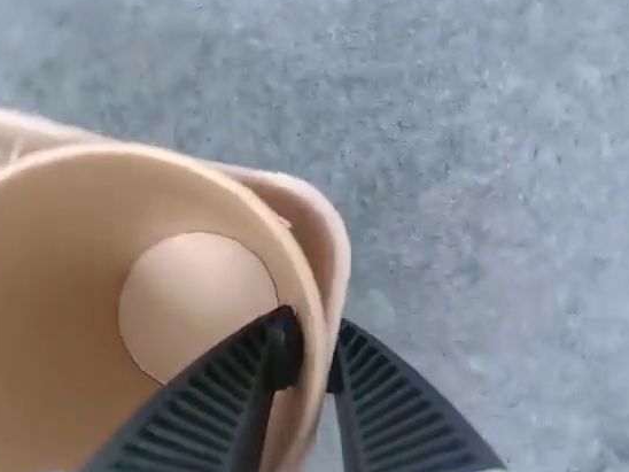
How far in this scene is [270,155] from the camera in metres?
0.268

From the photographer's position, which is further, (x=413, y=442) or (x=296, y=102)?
(x=296, y=102)

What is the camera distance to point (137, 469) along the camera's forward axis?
0.082 meters

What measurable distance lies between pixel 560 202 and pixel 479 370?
0.105 meters

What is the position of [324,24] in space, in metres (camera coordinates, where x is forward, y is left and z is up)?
(0.282, -0.005, 0.114)

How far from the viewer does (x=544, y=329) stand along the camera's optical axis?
0.909 feet

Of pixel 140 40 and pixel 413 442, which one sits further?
pixel 140 40

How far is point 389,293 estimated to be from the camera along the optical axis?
266 millimetres

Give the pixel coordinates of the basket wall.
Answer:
(329,237)

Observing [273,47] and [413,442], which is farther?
[273,47]

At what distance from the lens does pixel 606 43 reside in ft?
1.009

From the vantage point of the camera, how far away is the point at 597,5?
1.017ft

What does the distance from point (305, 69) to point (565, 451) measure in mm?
243

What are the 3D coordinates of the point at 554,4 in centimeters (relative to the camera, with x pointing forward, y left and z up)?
(30.5, -14.1, 13.6)

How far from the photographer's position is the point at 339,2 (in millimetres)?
285

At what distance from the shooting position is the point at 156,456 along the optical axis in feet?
0.279

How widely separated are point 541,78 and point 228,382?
27.1 cm

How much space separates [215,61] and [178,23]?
0.088 ft
